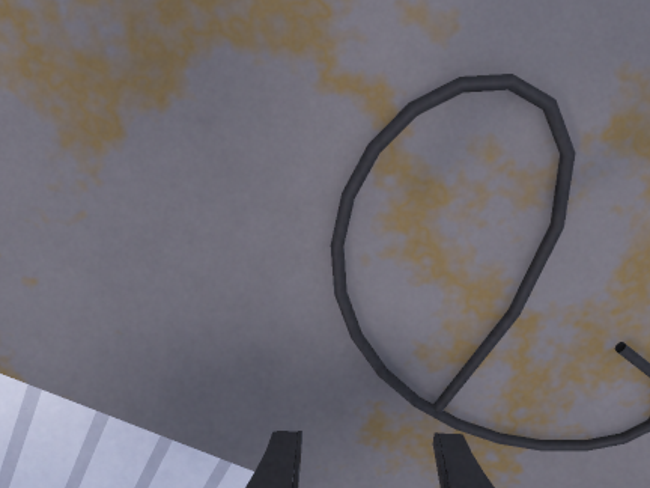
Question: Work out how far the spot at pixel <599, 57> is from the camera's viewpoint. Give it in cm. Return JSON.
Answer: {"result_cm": 15.2}

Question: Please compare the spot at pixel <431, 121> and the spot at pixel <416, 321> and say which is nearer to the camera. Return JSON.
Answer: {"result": "spot at pixel <431, 121>"}

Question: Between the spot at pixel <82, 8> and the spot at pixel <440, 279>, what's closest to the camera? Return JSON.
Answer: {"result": "spot at pixel <82, 8>"}

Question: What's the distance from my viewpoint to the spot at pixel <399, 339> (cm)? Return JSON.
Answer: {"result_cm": 20.0}

